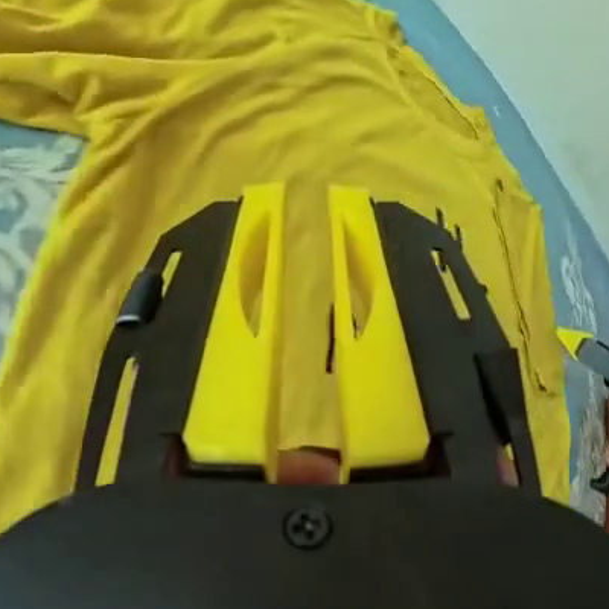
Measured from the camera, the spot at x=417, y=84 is 0.62 m away.
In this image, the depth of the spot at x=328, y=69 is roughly 0.46 m.
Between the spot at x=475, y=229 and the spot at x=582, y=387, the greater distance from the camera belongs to the spot at x=582, y=387.
